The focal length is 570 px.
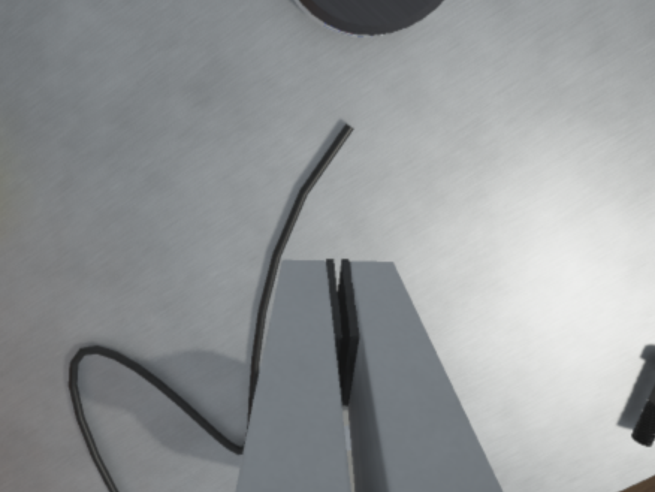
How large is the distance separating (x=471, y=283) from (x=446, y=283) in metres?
0.014

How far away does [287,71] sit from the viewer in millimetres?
291

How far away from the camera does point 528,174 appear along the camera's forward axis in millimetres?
319

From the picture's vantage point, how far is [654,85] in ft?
1.011

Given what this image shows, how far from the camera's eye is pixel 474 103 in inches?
11.97

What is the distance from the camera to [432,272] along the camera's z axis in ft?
1.095

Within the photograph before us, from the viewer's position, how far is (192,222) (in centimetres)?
31.3

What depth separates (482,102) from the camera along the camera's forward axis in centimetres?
30.4

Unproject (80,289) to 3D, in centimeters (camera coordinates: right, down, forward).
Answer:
(-14.4, 2.5, 32.1)

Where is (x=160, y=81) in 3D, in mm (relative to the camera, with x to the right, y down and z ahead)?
(-86, -85, 287)

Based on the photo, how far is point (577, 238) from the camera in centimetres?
33.3

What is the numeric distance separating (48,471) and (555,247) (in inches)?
13.47

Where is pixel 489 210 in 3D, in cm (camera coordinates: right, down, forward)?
(8.8, -2.0, 32.4)

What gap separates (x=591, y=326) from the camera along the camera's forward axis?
0.352 m
